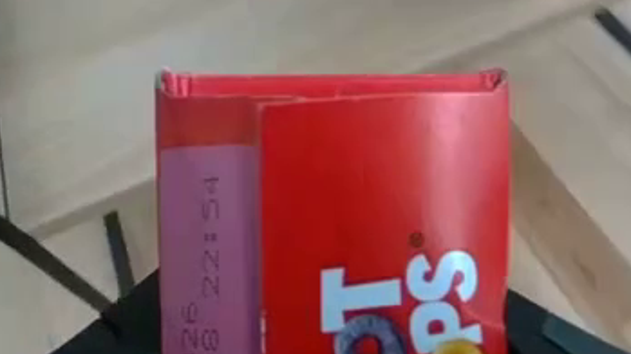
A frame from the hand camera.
Looking at the point at x=527, y=69 and the point at x=96, y=174, the camera sits closer to the point at x=96, y=174.
Measured from the camera, the closer of the point at x=608, y=143 and the point at x=405, y=60 is the point at x=405, y=60.
In this image, the depth of the point at x=194, y=329 is roughly 6.8 centimetres.
The photo places the point at x=73, y=183 at a depth of 26.7 centimetres.
